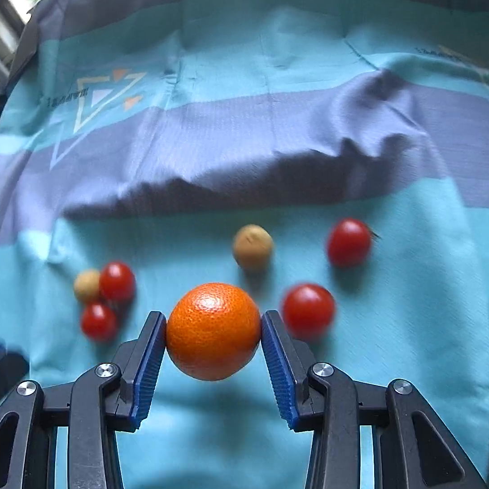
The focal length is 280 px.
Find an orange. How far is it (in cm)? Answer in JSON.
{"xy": [212, 326], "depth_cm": 10.4}
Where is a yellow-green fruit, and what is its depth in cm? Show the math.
Location: (252, 241)
Edges: (244, 269), (259, 226)
Apparent size = sqrt((259 - 244)**2 + (269 - 226)**2) = 46 px
Real size ~ 2.8 cm
Depth = focal length * real size / apparent size = 280 * 2.8 / 46 = 17.0 cm
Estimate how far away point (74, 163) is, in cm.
29.2
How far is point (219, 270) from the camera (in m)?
0.185
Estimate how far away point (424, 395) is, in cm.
10.5
